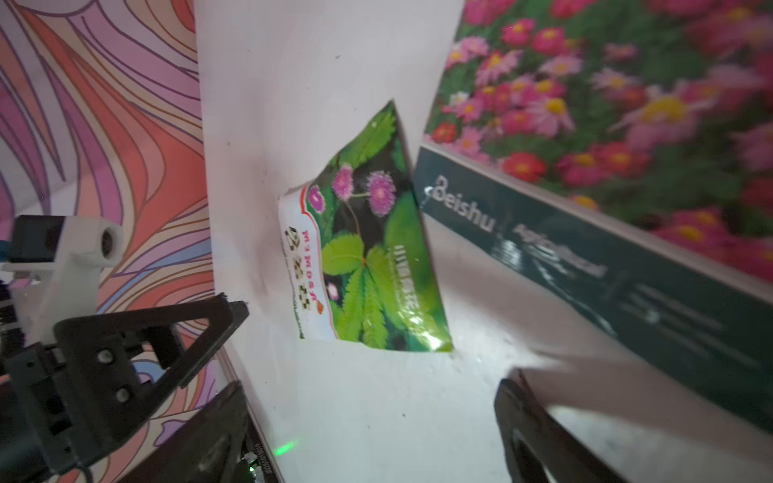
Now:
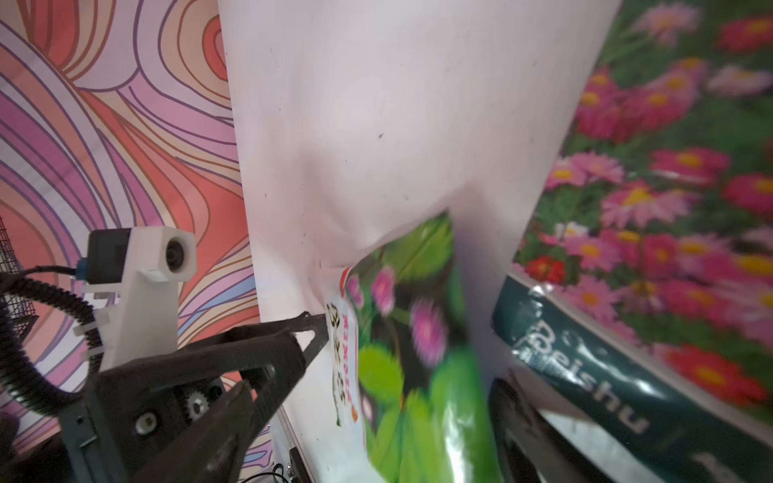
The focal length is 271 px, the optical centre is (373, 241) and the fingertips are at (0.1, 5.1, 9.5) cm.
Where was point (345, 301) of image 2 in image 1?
[306, 215]
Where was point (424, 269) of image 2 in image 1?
[376, 148]
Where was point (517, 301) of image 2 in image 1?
[426, 164]
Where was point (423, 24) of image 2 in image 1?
out of view
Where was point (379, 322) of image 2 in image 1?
[339, 214]
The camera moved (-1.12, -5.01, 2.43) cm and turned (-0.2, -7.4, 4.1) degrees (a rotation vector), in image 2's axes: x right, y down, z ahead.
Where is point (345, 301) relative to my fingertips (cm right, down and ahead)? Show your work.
Match in image 1: (306, 215)
Lens distortion: small
Corrected for the turn = (306, 215) rotated by (0.2, 7.4, -4.1) degrees = (340, 218)
Shift in y = 218 − 301 = -83 px
Pixels from centre = 218 − 241 = -23 px
Depth = (focal length × move down − pixels from centre × move ahead) ÷ shift = (271 × (-5.01) − (-23) × 2.43) ÷ (-83) = (-1357.71 − (-55.89)) ÷ (-83) = -1301.82 ÷ (-83) = 15.7 cm
Right of the camera ≈ -1.6 cm
Down from the camera ≈ 3.3 cm
Offset = (right, down, depth) − fingertips = (-1.6, 3.3, 15.7) − (0.1, 5.1, 9.5) = (-1.7, -1.8, 6.2) cm
Is that point where the fingertips would close? no
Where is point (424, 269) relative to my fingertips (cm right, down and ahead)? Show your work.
Match in image 1: (376, 148)
Lens distortion: small
Corrected for the turn = (376, 148) rotated by (0.2, 7.4, -4.1) degrees = (404, 145)
Shift in y = 145 − 269 = -124 px
Pixels from centre = 145 − 241 = -96 px
Depth = (focal length × move down − pixels from centre × move ahead) ÷ shift = (271 × (-5.01) − (-96) × 2.43) ÷ (-124) = (-1357.71 − (-233.28)) ÷ (-124) = -1124.43 ÷ (-124) = 9.1 cm
Right of the camera = (x − centre x) × depth ÷ focal length = (424 − 373) × 9.1 ÷ 271 = 1.7 cm
Down from the camera = (y − centre y) × depth ÷ focal length = (269 − 241) × 9.1 ÷ 271 = 0.9 cm
Offset = (right, down, depth) − fingertips = (1.7, 0.9, 9.1) − (0.1, 5.1, 9.5) = (1.6, -4.2, -0.4) cm
Is that point where the fingertips would close? no
